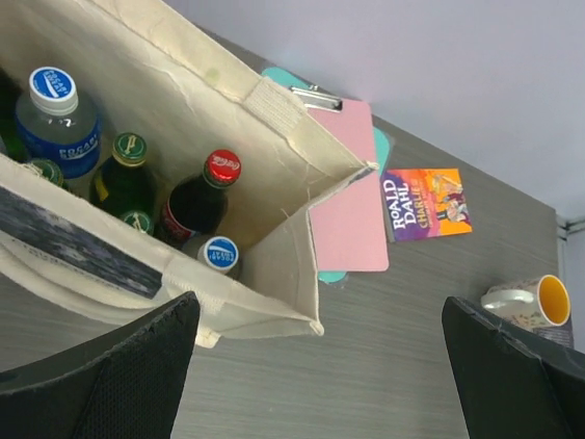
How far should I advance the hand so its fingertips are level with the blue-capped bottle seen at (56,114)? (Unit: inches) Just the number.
8.1

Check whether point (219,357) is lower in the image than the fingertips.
yes

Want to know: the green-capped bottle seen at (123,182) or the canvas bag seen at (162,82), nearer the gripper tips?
canvas bag

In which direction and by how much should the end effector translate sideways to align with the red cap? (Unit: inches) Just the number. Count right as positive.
-3.2

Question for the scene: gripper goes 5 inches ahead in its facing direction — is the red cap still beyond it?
yes

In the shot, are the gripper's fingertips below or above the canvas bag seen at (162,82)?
below

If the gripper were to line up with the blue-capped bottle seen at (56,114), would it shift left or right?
left

